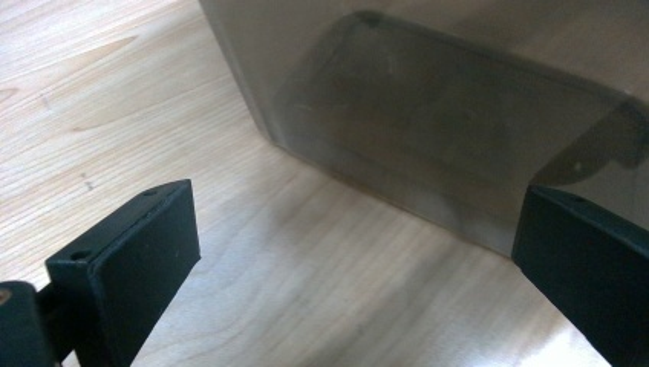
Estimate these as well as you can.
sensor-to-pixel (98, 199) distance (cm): 15.7
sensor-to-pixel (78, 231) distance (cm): 14.9
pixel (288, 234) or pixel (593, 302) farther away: pixel (288, 234)
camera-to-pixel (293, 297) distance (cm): 13.5
